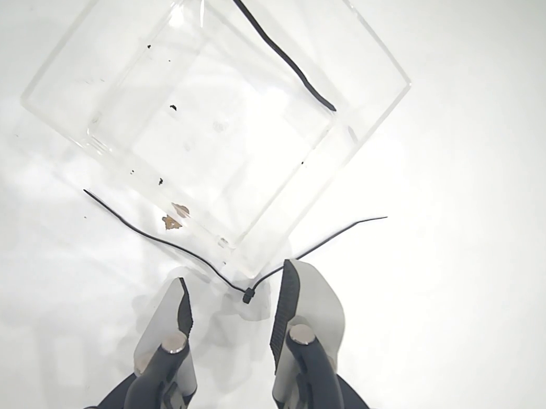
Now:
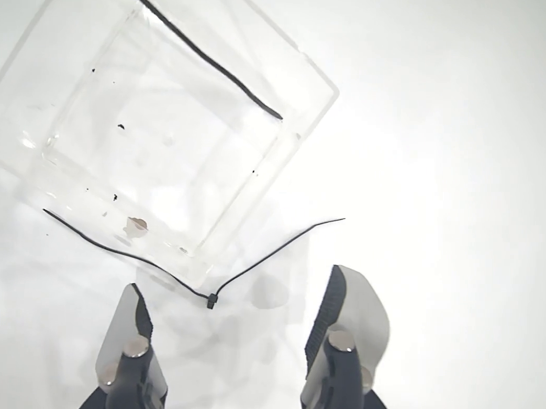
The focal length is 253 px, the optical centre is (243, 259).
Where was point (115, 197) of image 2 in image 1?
[160, 181]
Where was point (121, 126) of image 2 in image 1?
[173, 107]
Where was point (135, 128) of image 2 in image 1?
[186, 110]
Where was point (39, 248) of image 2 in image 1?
[76, 230]
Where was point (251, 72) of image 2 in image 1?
[306, 61]
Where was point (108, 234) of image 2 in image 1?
[148, 220]
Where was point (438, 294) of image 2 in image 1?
[471, 301]
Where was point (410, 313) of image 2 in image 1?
[442, 320]
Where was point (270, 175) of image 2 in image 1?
[317, 168]
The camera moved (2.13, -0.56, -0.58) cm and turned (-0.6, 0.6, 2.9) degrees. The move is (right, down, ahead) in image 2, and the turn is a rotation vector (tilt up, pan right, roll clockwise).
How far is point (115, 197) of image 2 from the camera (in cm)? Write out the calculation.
In image 1: (160, 181)
Lens distortion: small
Without the rotation = (160, 181) rotated by (0.6, -0.6, -2.9) degrees = (153, 182)
Disparity in x = 153 - 115 = 38 px
Pixels from centre = 153 - 243 = -90 px
Depth = (focal length × move right - pixels from centre × move ahead) / disparity = (253 × 2.13 - (-90) × (-0.58)) / 38 = (538.89 - 52.2) / 38 = 486.69 / 38 = 12.8 cm
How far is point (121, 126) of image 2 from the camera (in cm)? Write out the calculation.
In image 1: (173, 107)
Lens distortion: small
Without the rotation = (173, 107) rotated by (0.6, -0.6, -2.9) degrees = (162, 107)
Disparity in x = 162 - 121 = 41 px
Pixels from centre = 162 - 243 = -81 px
Depth = (focal length × move right - pixels from centre × move ahead) / disparity = (253 × 2.13 - (-81) × (-0.58)) / 41 = (538.89 - 46.98) / 41 = 491.91 / 41 = 12.0 cm
